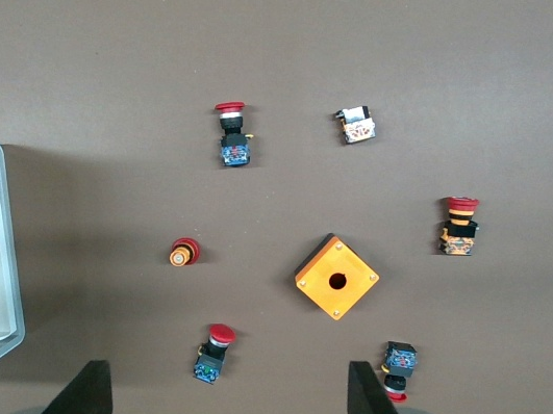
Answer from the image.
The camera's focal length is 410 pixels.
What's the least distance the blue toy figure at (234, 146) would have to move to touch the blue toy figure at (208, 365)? About 22.3 cm
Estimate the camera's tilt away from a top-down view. About 6°
